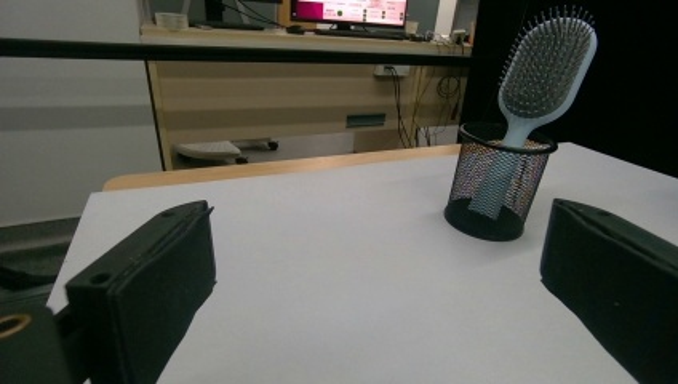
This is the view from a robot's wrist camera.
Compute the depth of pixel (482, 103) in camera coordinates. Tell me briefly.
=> Somewhere near 1508 millimeters.
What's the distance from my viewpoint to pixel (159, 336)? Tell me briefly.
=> The camera is 67 millimeters from pixel (159, 336).
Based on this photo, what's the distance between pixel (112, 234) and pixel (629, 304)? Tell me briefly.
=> Looks like 356 millimeters.
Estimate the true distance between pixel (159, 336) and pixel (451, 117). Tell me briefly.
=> I'd say 1913 millimeters.
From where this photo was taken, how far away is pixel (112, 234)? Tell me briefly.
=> Estimated at 310 millimeters.
